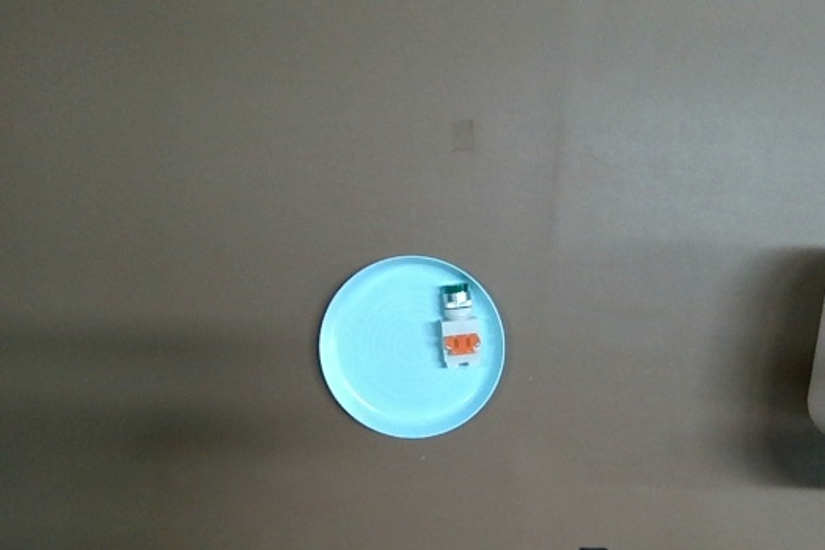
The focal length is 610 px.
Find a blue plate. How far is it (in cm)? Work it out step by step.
Pixel: (388, 377)
Edge pixels: (319, 347), (505, 347)
Apparent size = 505 - 319 = 186 px
True size ≈ 18.5 cm
Depth = focal length * true size / apparent size = 610 * 18.5 / 186 = 60.7 cm
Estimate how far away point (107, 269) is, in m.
0.60
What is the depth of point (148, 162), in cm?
58.9
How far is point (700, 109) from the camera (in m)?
0.59
